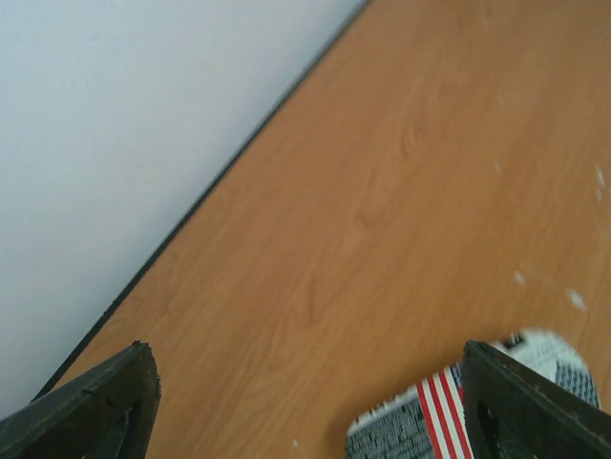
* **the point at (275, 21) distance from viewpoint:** 50 centimetres.
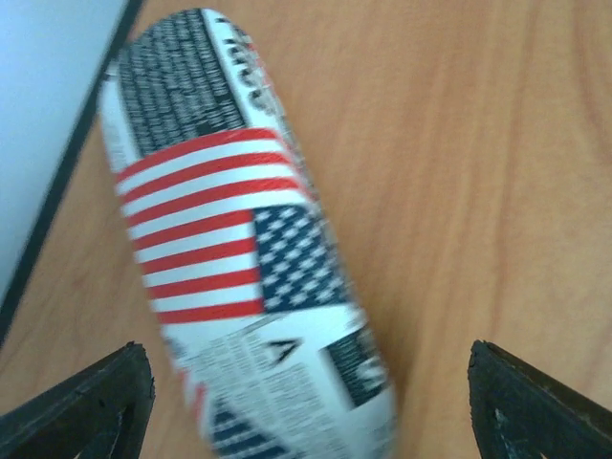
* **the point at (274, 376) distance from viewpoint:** 10 centimetres.
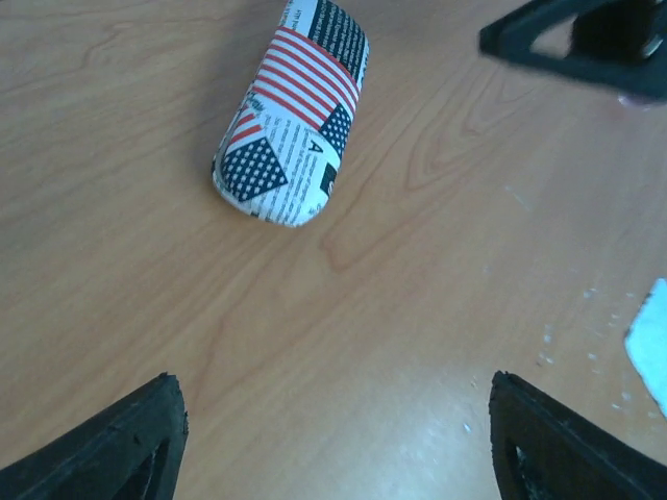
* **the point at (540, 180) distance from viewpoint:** 38 centimetres.
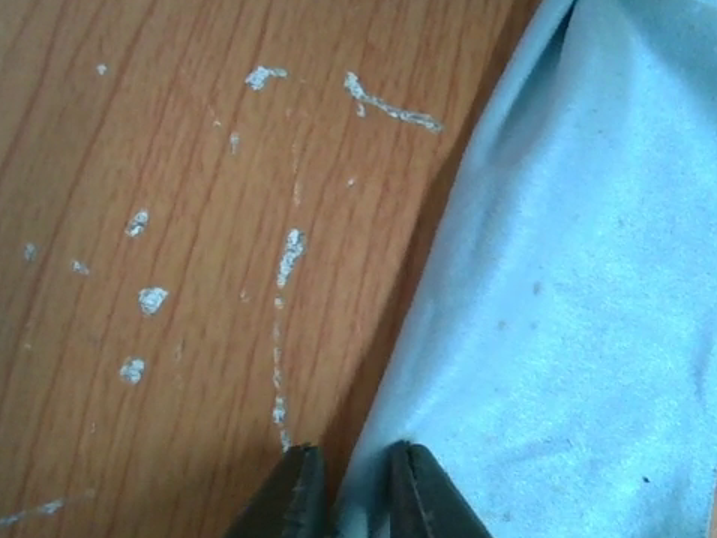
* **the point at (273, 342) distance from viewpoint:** 10 centimetres.
